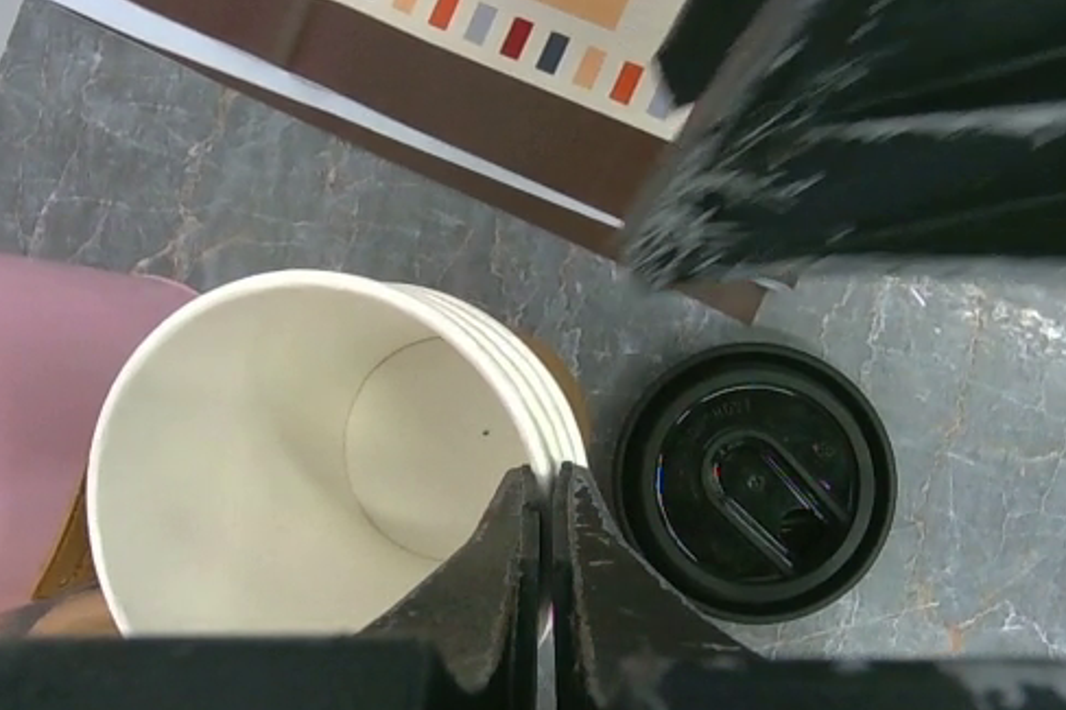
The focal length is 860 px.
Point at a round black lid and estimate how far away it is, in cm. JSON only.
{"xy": [752, 459], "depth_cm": 26.9}
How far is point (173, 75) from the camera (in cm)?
31.8
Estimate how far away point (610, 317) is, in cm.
29.8
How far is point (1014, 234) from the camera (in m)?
0.116
